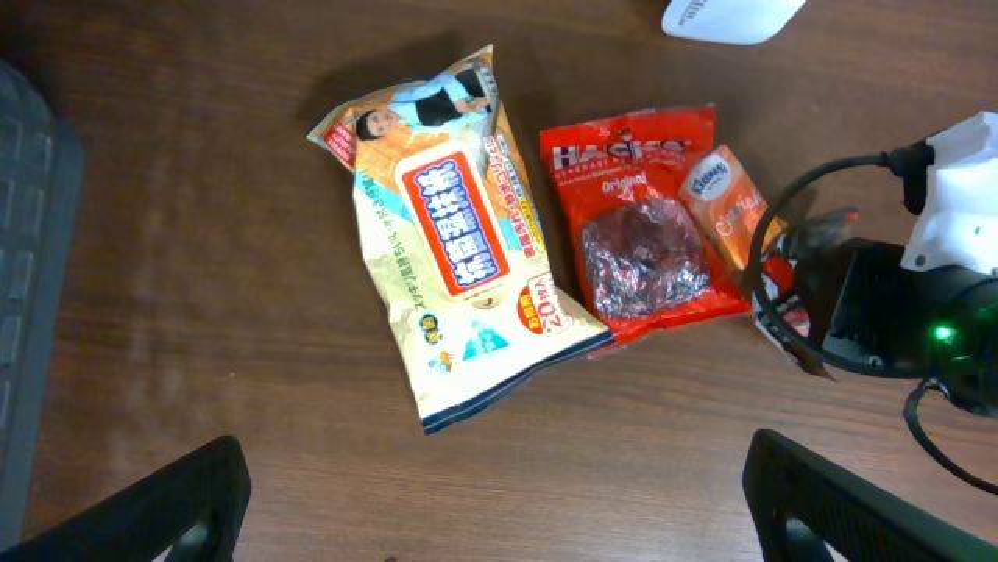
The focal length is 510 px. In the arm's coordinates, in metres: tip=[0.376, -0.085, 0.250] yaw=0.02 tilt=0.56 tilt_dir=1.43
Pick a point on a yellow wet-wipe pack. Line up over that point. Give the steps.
Yellow wet-wipe pack: at (487, 322)
Going straight down, the gripper lands at: (462, 367)
Gap right in the picture ~ 0.016 m
Gap up in the picture ~ 0.029 m
Picture right, in the arm's axes = (cos(yaw), sin(yaw)) = (cos(0.02), sin(0.02)) = (1.000, 0.020)
Picture up, in the arm's axes = (-sin(yaw), cos(yaw)) = (-0.020, 1.000)
Move = gap right * picture right + gap up * picture up = 0.016 * (1.000, 0.020) + 0.029 * (-0.020, 1.000) = (0.015, 0.029) m
Target = tip + move = (0.376, -0.085) + (0.015, 0.029) = (0.391, -0.056) m
Length of the move = sqrt(0.015**2 + 0.029**2) = 0.033 m
Already lined up (within 0.02 m)? 0.033 >= 0.02, so no
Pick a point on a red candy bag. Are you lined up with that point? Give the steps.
Red candy bag: at (621, 158)
Going straight down, the gripper lands at: (462, 367)
Gap right in the picture ~ 0.102 m
Gap up in the picture ~ 0.138 m
Picture right, in the arm's axes = (cos(yaw), sin(yaw)) = (cos(0.02), sin(0.02)) = (1.000, 0.020)
Picture up, in the arm's axes = (-sin(yaw), cos(yaw)) = (-0.020, 1.000)
Move = gap right * picture right + gap up * picture up = 0.102 * (1.000, 0.020) + 0.138 * (-0.020, 1.000) = (0.099, 0.140) m
Target = tip + move = (0.376, -0.085) + (0.099, 0.140) = (0.475, 0.055) m
Length of the move = sqrt(0.099**2 + 0.140**2) = 0.171 m
Lined up (within 0.02 m)? 0.171 >= 0.02, so no
